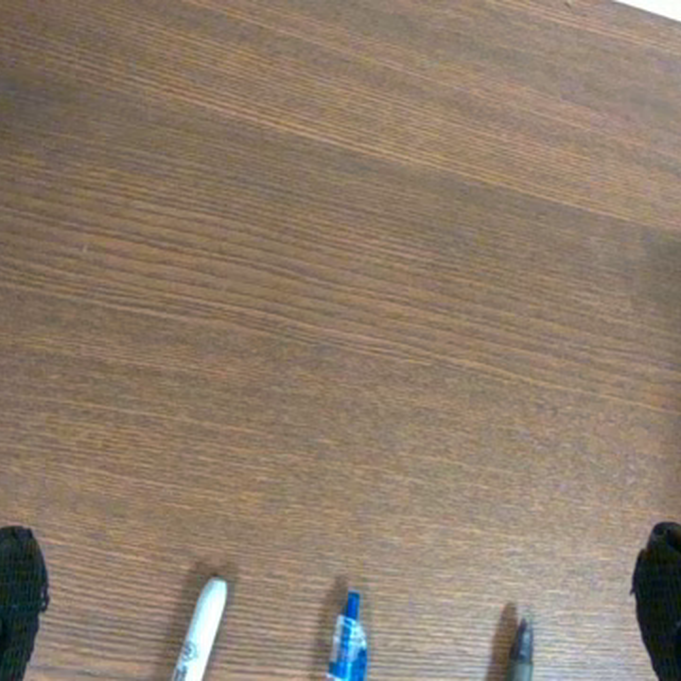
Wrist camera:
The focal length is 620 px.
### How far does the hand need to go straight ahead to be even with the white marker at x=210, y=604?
105 millimetres

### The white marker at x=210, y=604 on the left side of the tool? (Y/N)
Y

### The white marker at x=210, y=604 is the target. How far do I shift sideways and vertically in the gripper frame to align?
56 millimetres to the left, then 132 millimetres down

